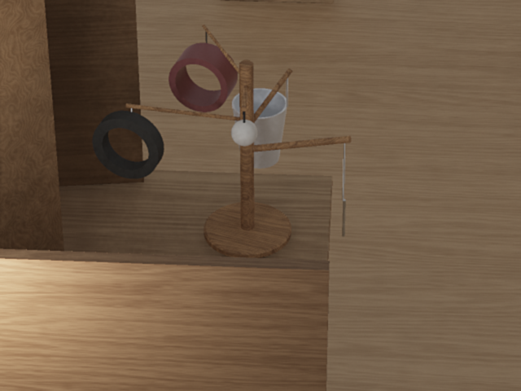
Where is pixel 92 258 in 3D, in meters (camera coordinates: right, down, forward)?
(-0.212, 0.080, 2.376)

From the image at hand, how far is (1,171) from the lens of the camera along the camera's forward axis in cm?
270.5

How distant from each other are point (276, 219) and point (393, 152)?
4.980 feet

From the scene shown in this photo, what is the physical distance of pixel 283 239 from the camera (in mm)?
3013

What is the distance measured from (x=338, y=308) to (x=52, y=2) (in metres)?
1.332

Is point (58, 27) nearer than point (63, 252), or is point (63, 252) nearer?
point (63, 252)

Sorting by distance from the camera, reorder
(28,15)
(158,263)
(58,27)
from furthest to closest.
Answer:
(58,27) → (28,15) → (158,263)

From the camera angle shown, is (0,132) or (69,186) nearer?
(0,132)

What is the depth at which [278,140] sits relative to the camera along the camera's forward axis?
3025 mm

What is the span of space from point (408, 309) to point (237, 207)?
1.060 meters

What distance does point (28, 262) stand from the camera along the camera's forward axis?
237.7cm

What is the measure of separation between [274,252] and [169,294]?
623 millimetres

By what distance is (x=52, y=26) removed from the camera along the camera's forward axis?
2971 millimetres

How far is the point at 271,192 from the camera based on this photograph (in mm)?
3140

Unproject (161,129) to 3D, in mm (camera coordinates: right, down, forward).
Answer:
(-243, -161, 4620)

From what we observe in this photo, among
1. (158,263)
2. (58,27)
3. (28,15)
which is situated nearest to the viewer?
(158,263)

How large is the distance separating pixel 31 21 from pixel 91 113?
0.468 m

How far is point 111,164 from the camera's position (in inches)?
113.83

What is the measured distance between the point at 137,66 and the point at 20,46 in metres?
0.423

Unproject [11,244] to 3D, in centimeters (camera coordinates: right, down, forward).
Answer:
(-36.8, 7.3, 278.7)

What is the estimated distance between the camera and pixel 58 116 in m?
3.071

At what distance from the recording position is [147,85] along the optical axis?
478.3 centimetres
